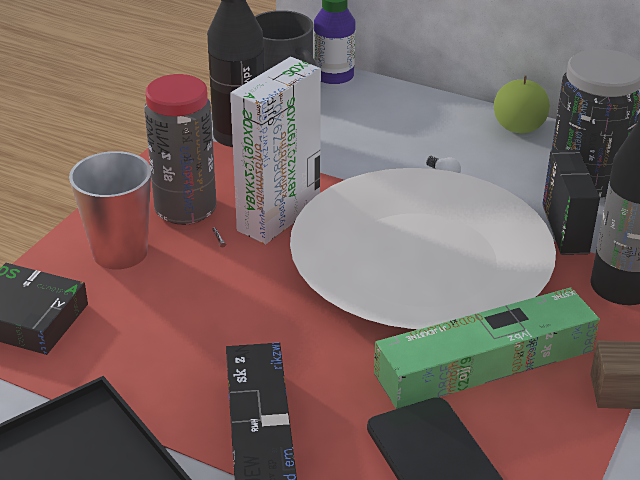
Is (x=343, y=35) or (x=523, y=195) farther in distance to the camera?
(x=343, y=35)

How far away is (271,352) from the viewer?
97.1 cm

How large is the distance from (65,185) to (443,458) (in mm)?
1782

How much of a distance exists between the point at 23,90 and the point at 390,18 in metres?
1.704

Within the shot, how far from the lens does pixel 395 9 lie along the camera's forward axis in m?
1.375

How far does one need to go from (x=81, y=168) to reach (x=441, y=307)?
0.364m

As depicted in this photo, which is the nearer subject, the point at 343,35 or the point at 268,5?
the point at 343,35

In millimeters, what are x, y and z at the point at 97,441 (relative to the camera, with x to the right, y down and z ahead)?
(-180, 163, 937)

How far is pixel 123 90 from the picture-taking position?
9.440 feet

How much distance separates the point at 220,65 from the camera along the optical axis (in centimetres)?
123.3

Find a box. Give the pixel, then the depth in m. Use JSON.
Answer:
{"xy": [276, 147], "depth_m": 1.099}

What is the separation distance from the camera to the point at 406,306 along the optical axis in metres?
1.069

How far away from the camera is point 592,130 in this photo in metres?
1.165

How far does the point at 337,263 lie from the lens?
1.116 meters

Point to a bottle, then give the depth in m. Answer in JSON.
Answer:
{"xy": [334, 42], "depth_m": 1.374}

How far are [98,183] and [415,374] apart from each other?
0.376 meters

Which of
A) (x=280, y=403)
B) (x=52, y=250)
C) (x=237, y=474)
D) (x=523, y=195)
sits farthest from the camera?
(x=523, y=195)

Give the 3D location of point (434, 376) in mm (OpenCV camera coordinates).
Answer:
(95, 114, 964)

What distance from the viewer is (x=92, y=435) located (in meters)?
0.942
